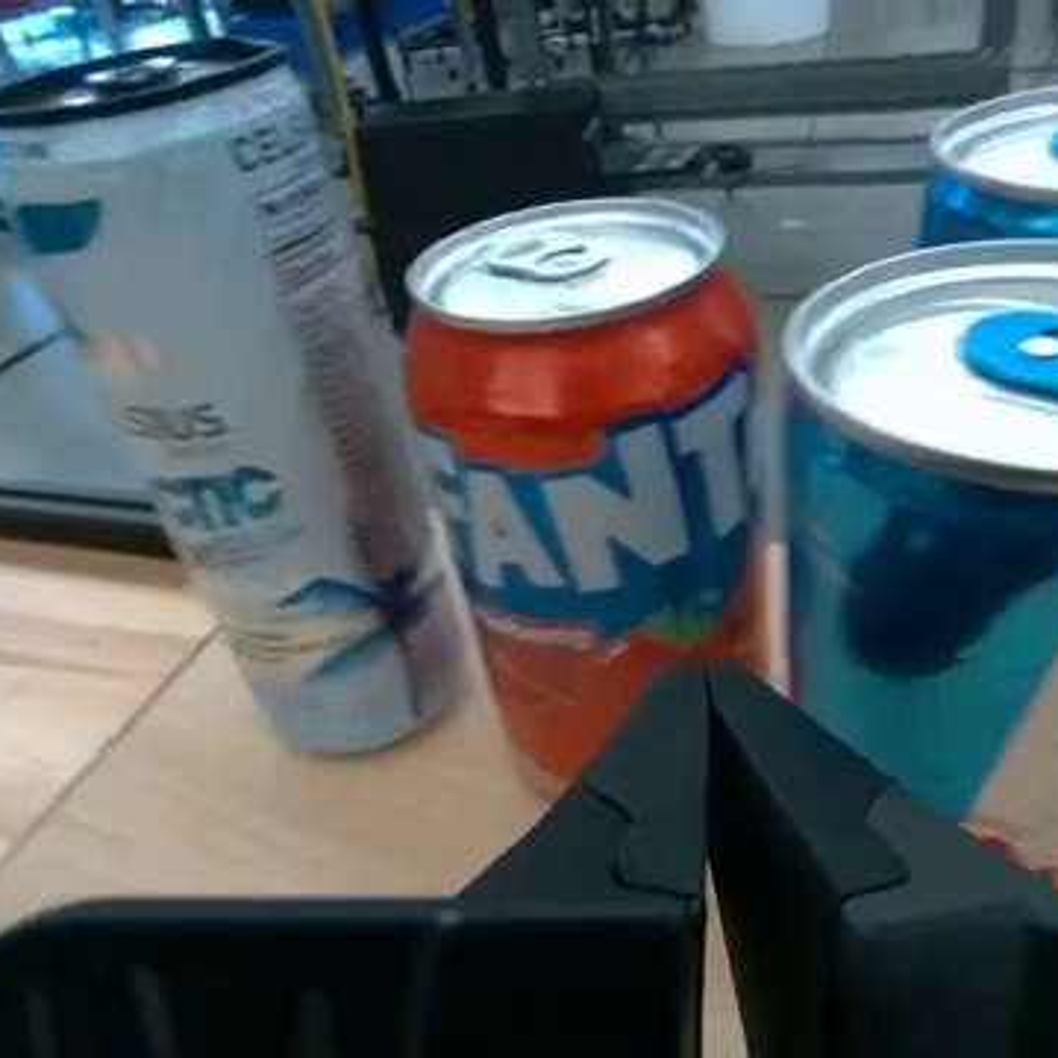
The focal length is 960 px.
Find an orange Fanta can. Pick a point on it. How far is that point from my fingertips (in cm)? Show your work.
Where the fingertips would meet: pixel (715, 695), depth ≈ 10.9 cm
Orange Fanta can: pixel (586, 468), depth ≈ 15.7 cm
Ahead = object depth − fingertip depth = 15.7 − 10.9 = 4.8 cm
Right of the fingertips ≈ -1.6 cm
Down from the fingertips ≈ -2.9 cm
Distance = √(ahead² + right² + down²) = √(4.8² + (-1.6)² + (-2.9)²) = 5.8 cm
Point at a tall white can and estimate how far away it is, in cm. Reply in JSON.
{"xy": [248, 383], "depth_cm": 18.0}
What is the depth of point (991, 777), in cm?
10.6
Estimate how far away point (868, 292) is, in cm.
11.2
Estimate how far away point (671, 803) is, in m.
0.07
